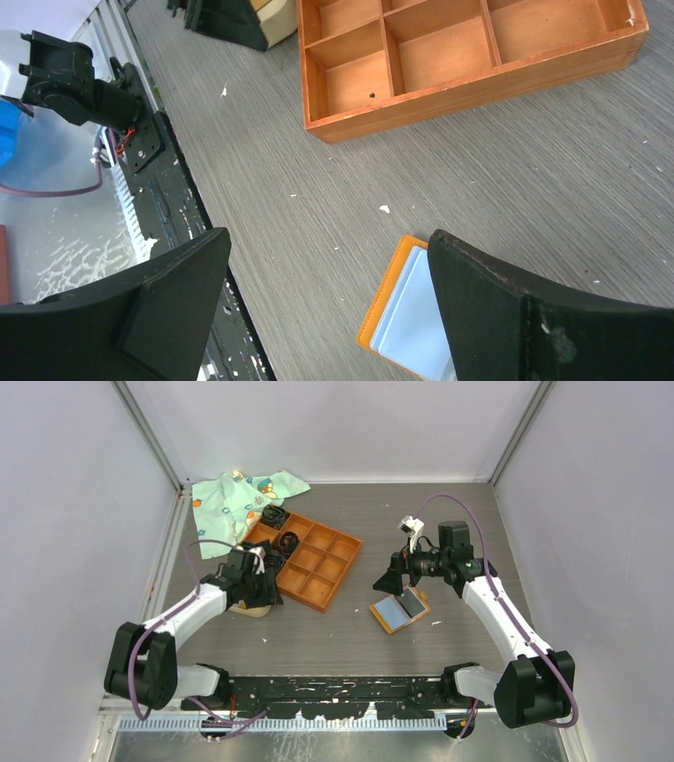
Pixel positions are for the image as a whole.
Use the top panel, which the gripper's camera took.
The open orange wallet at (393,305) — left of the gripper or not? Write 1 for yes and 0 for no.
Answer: 0
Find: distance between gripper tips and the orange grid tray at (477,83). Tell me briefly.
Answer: 19.7 cm from the fingertips.
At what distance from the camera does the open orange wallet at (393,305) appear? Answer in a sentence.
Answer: It's 28.6 cm away.
